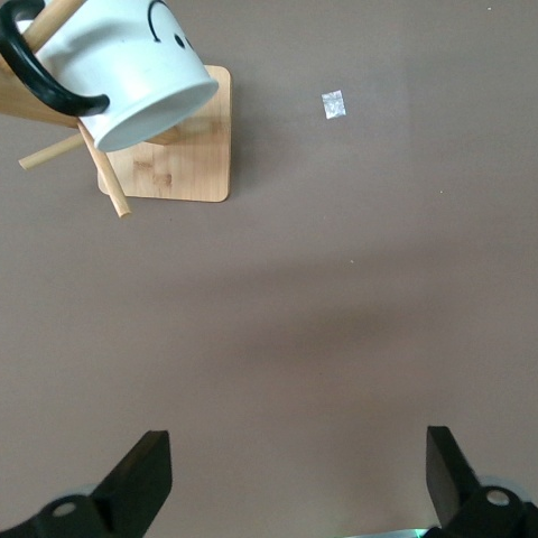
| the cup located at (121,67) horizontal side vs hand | left |
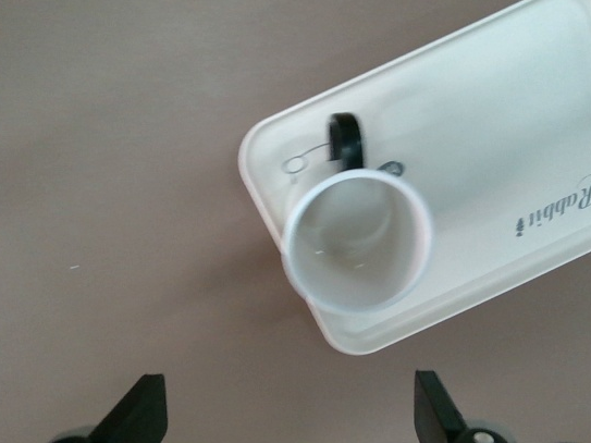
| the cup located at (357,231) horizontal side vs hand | right |
